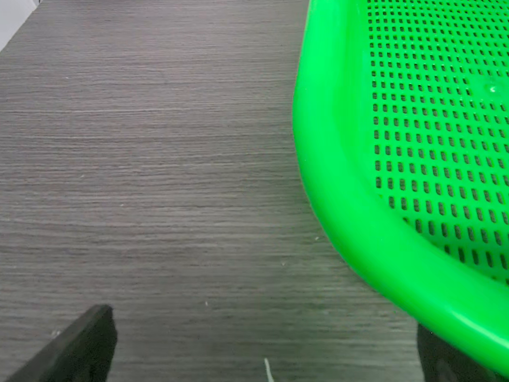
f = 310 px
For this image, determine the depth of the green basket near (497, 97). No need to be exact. approx. 218 mm
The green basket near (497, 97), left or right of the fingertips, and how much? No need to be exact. right 167 mm
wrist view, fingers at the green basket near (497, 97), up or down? up
